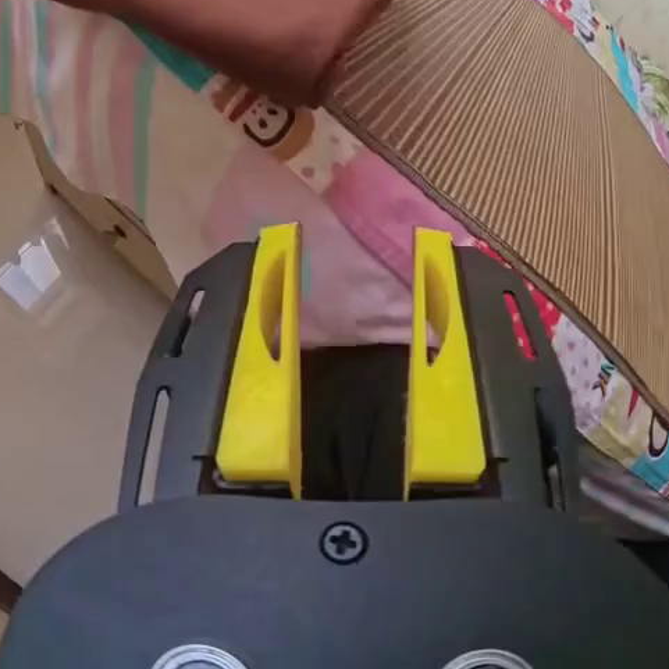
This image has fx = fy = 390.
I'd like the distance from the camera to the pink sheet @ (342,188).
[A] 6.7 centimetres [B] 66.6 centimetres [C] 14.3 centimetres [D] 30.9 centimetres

[D] 30.9 centimetres

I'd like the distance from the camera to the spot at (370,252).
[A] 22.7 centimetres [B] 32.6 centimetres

[B] 32.6 centimetres

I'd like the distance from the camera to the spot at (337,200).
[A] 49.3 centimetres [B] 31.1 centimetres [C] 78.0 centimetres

[B] 31.1 centimetres

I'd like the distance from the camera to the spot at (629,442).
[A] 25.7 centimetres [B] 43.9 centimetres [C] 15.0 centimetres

[B] 43.9 centimetres

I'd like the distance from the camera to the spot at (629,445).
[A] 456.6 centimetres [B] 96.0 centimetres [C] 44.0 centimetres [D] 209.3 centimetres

[C] 44.0 centimetres

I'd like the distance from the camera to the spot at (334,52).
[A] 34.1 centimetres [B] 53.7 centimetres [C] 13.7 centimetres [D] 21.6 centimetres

[D] 21.6 centimetres

